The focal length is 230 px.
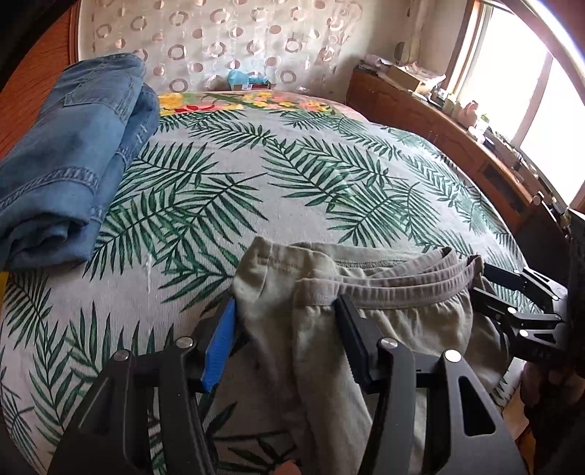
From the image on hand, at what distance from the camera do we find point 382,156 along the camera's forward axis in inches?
10.70

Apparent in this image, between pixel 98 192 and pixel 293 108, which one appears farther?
pixel 293 108

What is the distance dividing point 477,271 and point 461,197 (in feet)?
0.619

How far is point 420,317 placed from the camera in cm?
12.6

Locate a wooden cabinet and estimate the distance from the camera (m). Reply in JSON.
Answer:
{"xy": [457, 128], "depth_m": 0.956}

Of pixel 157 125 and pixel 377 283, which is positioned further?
pixel 157 125

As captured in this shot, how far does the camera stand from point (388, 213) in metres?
0.201

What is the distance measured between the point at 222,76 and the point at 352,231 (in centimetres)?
197.5

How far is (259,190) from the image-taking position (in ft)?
0.618

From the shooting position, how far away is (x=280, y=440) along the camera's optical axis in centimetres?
8.5

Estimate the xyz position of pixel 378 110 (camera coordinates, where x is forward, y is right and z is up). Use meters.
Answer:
(1.524, 0.766, 1.130)

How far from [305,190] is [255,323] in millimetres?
128

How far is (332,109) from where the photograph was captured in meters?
1.105

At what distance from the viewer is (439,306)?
0.128m

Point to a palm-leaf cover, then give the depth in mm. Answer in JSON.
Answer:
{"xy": [292, 175], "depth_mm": 208}

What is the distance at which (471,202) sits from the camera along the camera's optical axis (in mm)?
271

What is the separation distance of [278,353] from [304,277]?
4.5 centimetres

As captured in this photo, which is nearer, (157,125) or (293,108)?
(157,125)

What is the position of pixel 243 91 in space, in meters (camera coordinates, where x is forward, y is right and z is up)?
(1.060, -0.247, 0.881)
